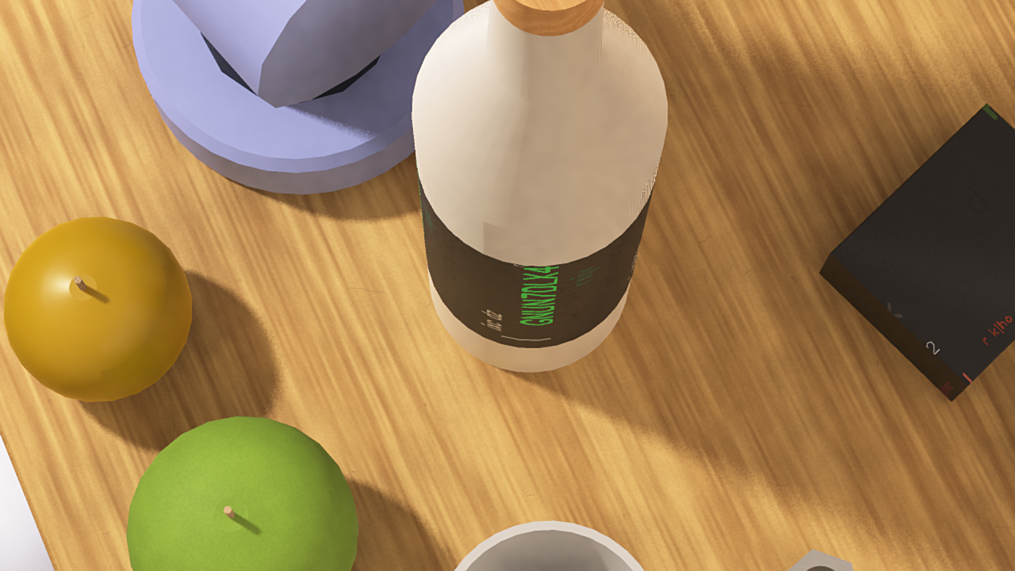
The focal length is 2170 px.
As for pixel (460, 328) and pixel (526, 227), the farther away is pixel (460, 328).
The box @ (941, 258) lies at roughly 79.6 cm from the camera.
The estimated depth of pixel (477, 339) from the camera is 78.5 cm.
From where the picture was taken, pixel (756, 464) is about 80.6 cm away.
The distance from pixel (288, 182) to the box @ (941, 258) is 24.3 cm.
